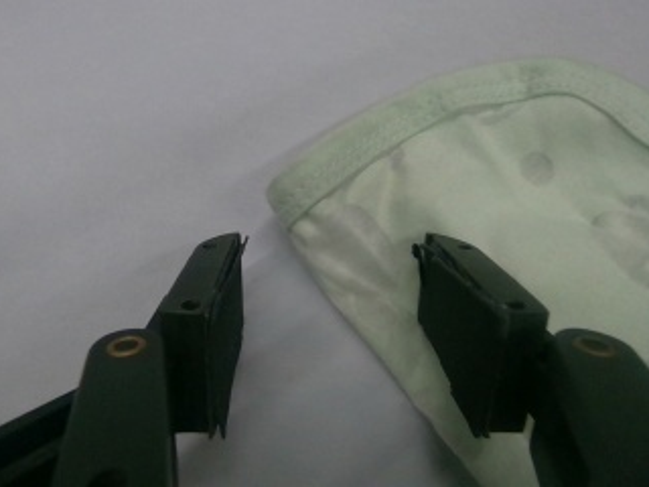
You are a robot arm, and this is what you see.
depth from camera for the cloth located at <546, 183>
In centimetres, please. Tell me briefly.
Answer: I'd say 11.4 centimetres.
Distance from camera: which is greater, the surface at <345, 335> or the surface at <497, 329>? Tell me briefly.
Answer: I think the surface at <345, 335>.
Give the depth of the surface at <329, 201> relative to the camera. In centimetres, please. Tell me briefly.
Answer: That's 10.3 centimetres.
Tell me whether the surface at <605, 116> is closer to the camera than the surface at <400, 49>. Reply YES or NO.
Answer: YES
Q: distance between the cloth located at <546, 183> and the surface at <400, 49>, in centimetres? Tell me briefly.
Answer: About 7.1 centimetres, straight-line.
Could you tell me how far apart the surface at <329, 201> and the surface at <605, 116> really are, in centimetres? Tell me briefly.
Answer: Around 8.6 centimetres.
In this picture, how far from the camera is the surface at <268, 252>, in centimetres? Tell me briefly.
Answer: I'd say 10.6 centimetres.
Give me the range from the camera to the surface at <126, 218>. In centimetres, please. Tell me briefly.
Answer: Maybe 11.4 centimetres.
